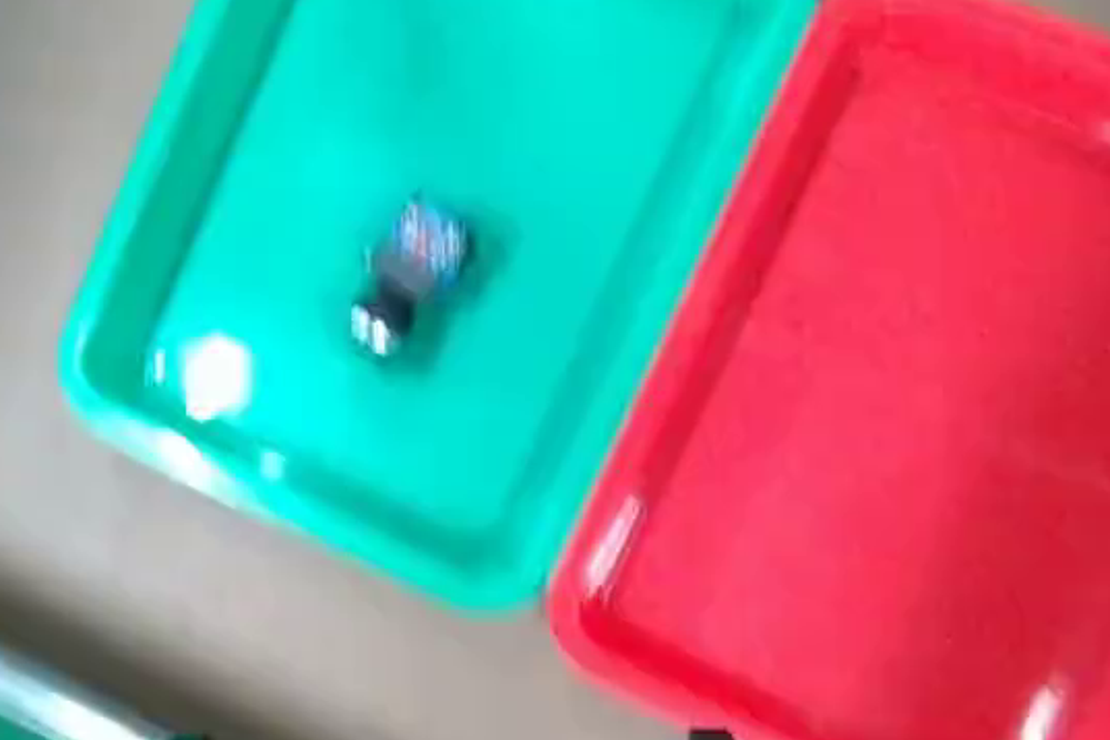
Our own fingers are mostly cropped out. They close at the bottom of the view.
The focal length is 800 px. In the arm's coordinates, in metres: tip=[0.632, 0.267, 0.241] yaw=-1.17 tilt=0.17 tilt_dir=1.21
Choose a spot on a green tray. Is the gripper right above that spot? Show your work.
Green tray: pixel (575, 100)
Spot straight below the gripper: (543, 579)
Offset right in the image: about 0.016 m
Offset up in the image: about 0.225 m
Image right, in the arm's axes = (cos(yaw), sin(yaw)) = (cos(-1.17), sin(-1.17)) = (0.390, -0.921)
Image up, in the arm's axes = (-sin(yaw), cos(yaw)) = (0.921, 0.390)
Move = offset right * image right + offset up * image up = 0.016 * (0.390, -0.921) + 0.225 * (0.921, 0.390) = (0.213, 0.073) m
Target = tip + move = (0.632, 0.267) + (0.213, 0.073) = (0.845, 0.340) m
Distance to move = sqrt(0.213^2 + 0.073^2) = 0.225 m
Lined up (within 0.02 m)? 0.225 >= 0.02, so no
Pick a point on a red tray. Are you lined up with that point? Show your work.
Red tray: pixel (865, 546)
Spot straight below the gripper: (543, 579)
Offset right in the image: about 0.145 m
Offset up in the image: about 0.012 m
Image right, in the arm's axes = (cos(yaw), sin(yaw)) = (cos(-1.17), sin(-1.17)) = (0.390, -0.921)
Image up, in the arm's axes = (-sin(yaw), cos(yaw)) = (0.921, 0.390)
Move = offset right * image right + offset up * image up = 0.145 * (0.390, -0.921) + 0.012 * (0.921, 0.390) = (0.068, -0.129) m
Target = tip + move = (0.632, 0.267) + (0.068, -0.129) = (0.700, 0.138) m
Distance to move = sqrt(0.068^2 + (-0.129)^2) = 0.146 m
Lined up (within 0.02 m)? 0.146 >= 0.02, so no
